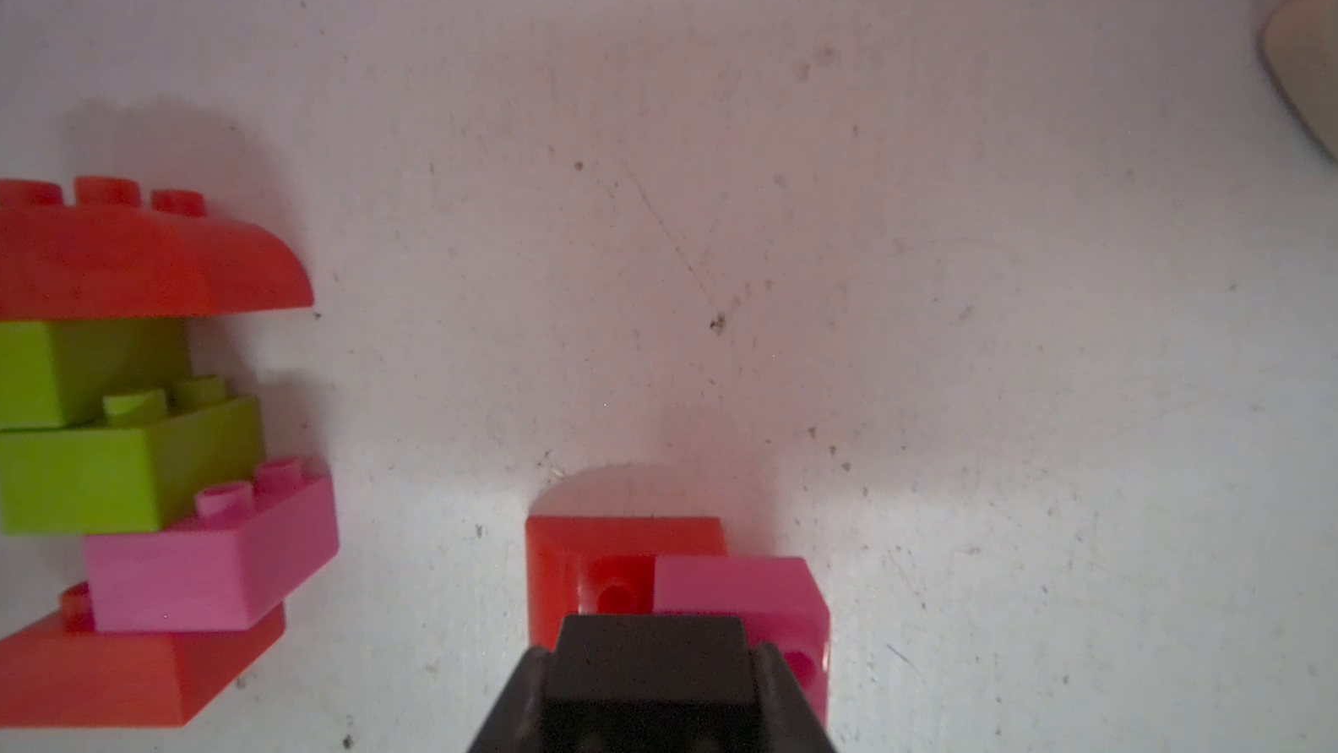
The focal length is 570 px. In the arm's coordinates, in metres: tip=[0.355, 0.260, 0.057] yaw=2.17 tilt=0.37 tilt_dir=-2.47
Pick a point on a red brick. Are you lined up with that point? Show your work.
Red brick: pixel (619, 535)
Where the gripper would land: (661, 677)
Gap right in the picture ≈ -0.011 m
Gap up in the picture ≈ 0.009 m
Picture right, in the arm's axes = (cos(yaw), sin(yaw)) = (cos(2.17), sin(2.17)) = (-0.564, 0.826)
Picture up, in the arm's axes = (-sin(yaw), cos(yaw)) = (-0.826, -0.564)
Move = gap right * picture right + gap up * picture up = -0.011 * (-0.564, 0.826) + 0.009 * (-0.826, -0.564) = (-0.001, -0.014) m
Target = tip + move = (0.355, 0.260) + (-0.001, -0.014) = (0.354, 0.246) m
Length of the move = sqrt((-0.001)^2 + (-0.014)^2) = 0.014 m
Lined up (within 0.02 m)? 0.014 < 0.02, so yes
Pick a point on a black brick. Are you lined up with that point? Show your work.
Black brick: pixel (650, 691)
Where the gripper would land: (661, 677)
Gap right in the picture ≈ -0.001 m
Gap up in the picture ≈ 0.011 m, ignoring height (the point only appears below the landing spot because of the viewpoint)
Picture right, in the arm's axes = (cos(yaw), sin(yaw)) = (cos(2.17), sin(2.17)) = (-0.564, 0.826)
Picture up, in the arm's axes = (-sin(yaw), cos(yaw)) = (-0.826, -0.564)
Move = gap right * picture right + gap up * picture up = -0.001 * (-0.564, 0.826) + 0.011 * (-0.826, -0.564) = (-0.009, -0.007) m
Target = tip + move = (0.355, 0.260) + (-0.009, -0.007) = (0.346, 0.253) m
Length of the move = sqrt((-0.009)^2 + (-0.007)^2) = 0.011 m
Lined up (within 0.02 m)? 0.011 < 0.02, so yes
